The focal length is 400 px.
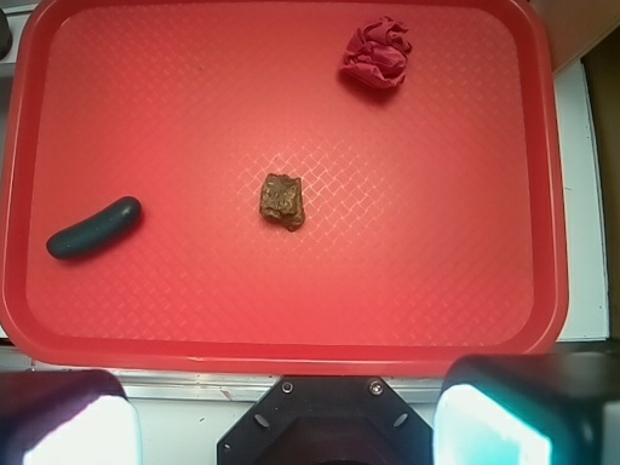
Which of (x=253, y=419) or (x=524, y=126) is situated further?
(x=524, y=126)

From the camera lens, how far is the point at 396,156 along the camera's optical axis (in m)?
0.316

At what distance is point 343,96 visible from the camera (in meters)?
0.319

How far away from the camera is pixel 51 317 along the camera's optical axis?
278 mm

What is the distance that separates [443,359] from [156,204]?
240 millimetres

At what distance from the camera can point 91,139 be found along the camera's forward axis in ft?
0.985

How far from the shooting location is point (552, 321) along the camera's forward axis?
294 millimetres

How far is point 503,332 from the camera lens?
303 millimetres

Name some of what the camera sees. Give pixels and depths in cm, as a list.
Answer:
- plastic pickle [93, 229]: 27.6 cm
- orange tray [269, 354]: 28.0 cm

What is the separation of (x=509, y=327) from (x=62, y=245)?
337 mm

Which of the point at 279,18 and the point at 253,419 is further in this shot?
the point at 279,18

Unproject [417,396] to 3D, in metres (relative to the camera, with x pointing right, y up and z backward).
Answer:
(0.079, -0.120, -0.292)

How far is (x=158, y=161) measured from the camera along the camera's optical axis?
302mm

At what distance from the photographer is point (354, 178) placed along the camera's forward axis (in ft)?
1.020

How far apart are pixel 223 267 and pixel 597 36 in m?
0.307

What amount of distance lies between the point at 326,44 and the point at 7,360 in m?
0.352

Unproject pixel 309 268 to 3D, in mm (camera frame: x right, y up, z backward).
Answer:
(0, -27, -300)
